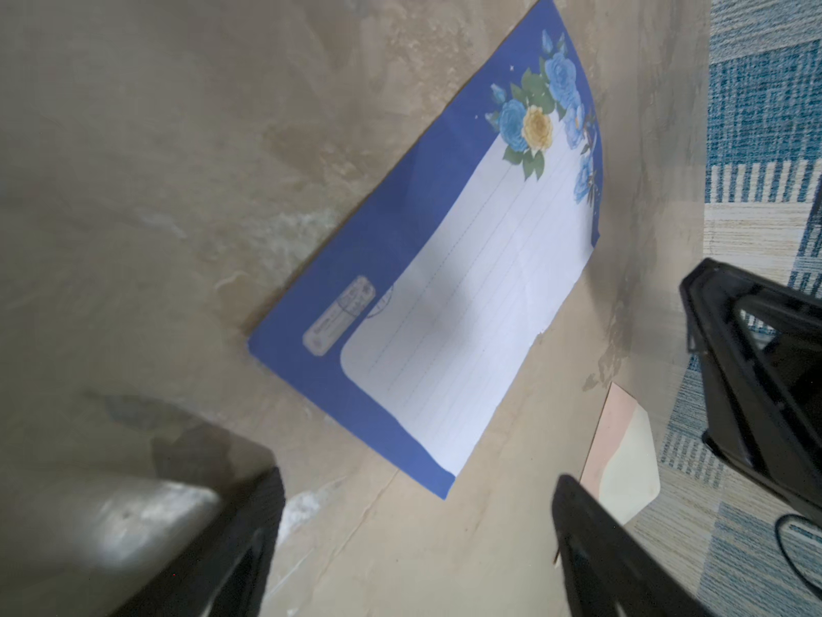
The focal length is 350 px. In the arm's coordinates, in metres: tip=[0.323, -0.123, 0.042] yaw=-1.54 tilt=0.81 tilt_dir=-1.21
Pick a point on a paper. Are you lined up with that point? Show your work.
Paper: pixel (473, 234)
Where the gripper would land if lowered vertically: (350, 448)
Error right in the picture ≈ 0.055 m
Error up in the picture ≈ 0.062 m
Picture right, in the arm's axes = (cos(yaw), sin(yaw)) = (cos(-1.54), sin(-1.54)) = (0.031, -1.000)
Picture up, in the arm's axes = (-sin(yaw), cos(yaw)) = (1.000, 0.031)
Move = error right × picture right + error up × picture up = 0.055 × (0.031, -1.000) + 0.062 × (1.000, 0.031) = (0.064, -0.053) m
New position = tip + move = (0.323, -0.123) + (0.064, -0.053) = (0.387, -0.176) m
Length of the move = √(0.064² + (-0.053)²) = 0.083 m
Lined up (within 0.02 m)? 0.083 ≥ 0.02, so no
